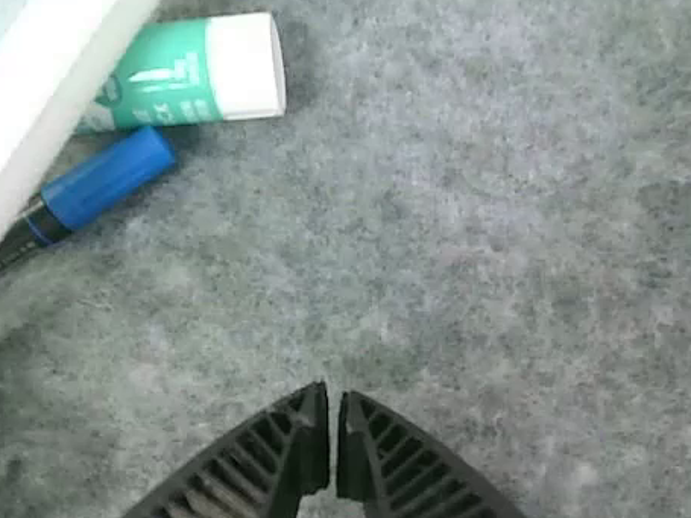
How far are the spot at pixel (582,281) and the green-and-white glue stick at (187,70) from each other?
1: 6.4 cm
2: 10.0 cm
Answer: 2
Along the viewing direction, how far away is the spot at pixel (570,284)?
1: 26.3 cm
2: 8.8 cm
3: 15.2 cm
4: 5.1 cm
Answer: 3
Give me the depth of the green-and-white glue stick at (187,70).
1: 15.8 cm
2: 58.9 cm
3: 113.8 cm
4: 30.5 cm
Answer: 1
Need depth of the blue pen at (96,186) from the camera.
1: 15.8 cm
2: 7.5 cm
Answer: 1
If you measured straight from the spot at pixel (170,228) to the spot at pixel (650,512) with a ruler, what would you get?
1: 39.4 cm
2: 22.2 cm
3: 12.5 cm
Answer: 3
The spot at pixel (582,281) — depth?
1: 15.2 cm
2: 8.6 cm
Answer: 1
